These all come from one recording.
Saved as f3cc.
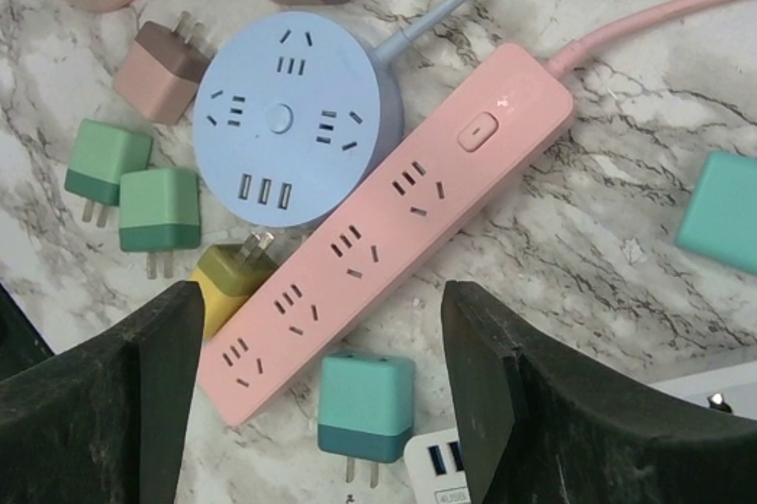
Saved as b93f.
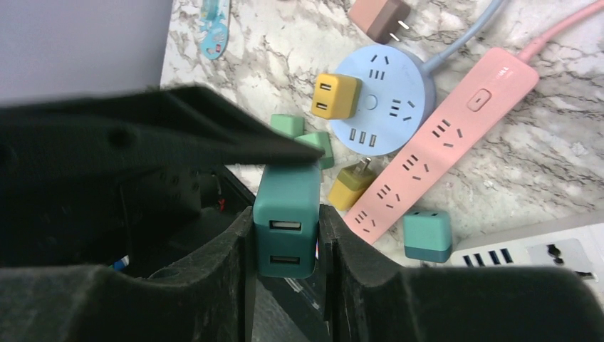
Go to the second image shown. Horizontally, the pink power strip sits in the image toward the right.
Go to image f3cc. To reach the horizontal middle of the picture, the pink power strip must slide left.
